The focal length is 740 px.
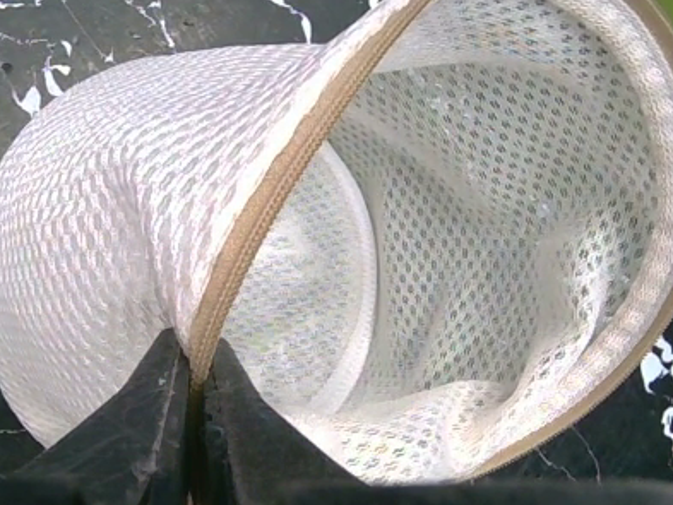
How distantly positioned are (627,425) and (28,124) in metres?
0.30

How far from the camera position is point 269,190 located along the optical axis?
0.12 meters

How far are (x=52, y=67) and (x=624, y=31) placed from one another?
18.8cm

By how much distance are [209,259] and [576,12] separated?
0.10m

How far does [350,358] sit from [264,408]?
0.620ft

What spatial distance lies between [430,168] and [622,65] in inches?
2.61

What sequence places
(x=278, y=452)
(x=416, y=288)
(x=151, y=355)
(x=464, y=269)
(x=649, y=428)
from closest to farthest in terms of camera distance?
1. (x=278, y=452)
2. (x=151, y=355)
3. (x=464, y=269)
4. (x=416, y=288)
5. (x=649, y=428)

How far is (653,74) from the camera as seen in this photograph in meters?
0.18

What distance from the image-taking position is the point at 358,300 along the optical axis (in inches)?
11.18

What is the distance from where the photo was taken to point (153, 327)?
15.6 centimetres

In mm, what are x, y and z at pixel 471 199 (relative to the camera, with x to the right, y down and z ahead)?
(38, -15, 225)

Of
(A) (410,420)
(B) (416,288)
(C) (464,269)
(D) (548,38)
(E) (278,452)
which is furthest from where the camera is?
(B) (416,288)

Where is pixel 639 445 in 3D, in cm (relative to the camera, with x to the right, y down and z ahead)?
(14.1, 9.2, 37.9)

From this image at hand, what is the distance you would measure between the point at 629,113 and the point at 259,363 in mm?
154

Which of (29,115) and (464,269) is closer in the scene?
(464,269)

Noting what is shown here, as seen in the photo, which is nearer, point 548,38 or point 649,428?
point 548,38

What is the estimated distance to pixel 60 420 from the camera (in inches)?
8.38

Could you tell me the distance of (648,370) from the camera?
38.0 cm

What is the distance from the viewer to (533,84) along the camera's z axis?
0.20m

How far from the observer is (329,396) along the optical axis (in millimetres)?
286

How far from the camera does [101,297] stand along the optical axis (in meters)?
0.17

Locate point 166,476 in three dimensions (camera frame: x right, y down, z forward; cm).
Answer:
(-1.8, 2.3, 7.5)

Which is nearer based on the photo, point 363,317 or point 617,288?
point 617,288
